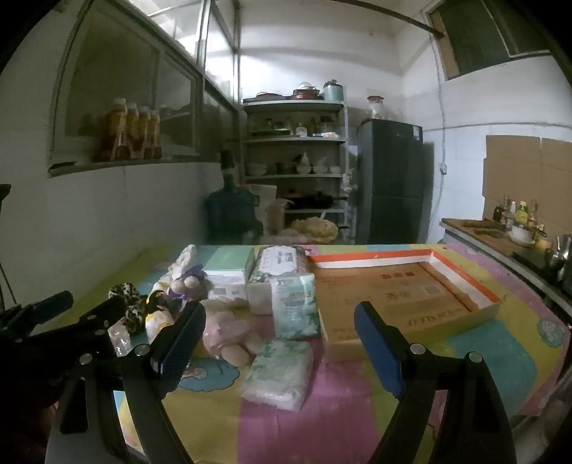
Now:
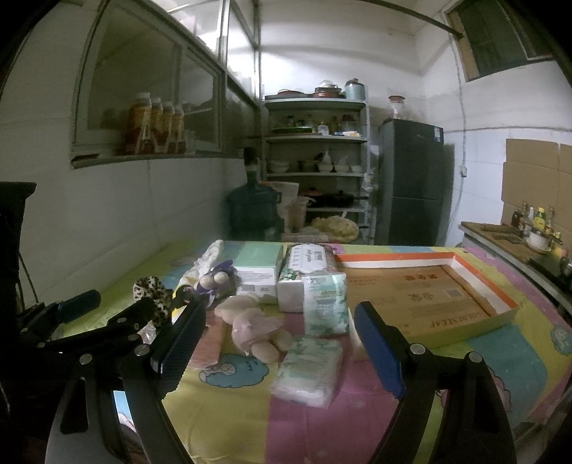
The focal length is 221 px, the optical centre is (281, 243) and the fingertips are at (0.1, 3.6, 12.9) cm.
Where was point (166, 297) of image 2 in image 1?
[141, 303]
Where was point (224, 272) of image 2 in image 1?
[194, 277]
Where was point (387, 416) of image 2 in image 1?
[366, 418]
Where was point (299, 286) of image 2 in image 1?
[267, 289]
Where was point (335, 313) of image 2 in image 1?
[304, 314]
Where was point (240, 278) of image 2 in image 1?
[211, 282]
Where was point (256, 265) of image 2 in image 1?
[226, 268]
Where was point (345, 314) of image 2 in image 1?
[315, 315]
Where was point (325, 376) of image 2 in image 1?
[295, 378]
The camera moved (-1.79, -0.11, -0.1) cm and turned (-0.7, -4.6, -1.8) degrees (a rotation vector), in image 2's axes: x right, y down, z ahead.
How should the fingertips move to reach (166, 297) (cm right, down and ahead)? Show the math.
Same point in image 1: (141, 303)
Lens distortion: too large to triangulate
Depth by eye: about 28.3 cm
Right of the camera: about -16.7 cm
Down from the camera: about 7.9 cm
From the fingertips = (right, down, depth) - fingertips = (-16.7, 7.9, 28.3) - (0.1, 3.6, 12.9) = (-16.8, 4.3, 15.4) cm
Would closing now pinch that exact spot? no
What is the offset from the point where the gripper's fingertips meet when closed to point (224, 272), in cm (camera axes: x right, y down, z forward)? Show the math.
Same point in image 1: (194, 277)
Lens distortion: too large to triangulate
Depth by eye: about 28.4 cm
Right of the camera: about -7.5 cm
Down from the camera: about 3.9 cm
From the fingertips = (right, down, depth) - fingertips = (-7.5, 3.9, 28.4) - (0.1, 3.6, 12.9) = (-7.6, 0.3, 15.5) cm
Would closing now pinch that exact spot? no
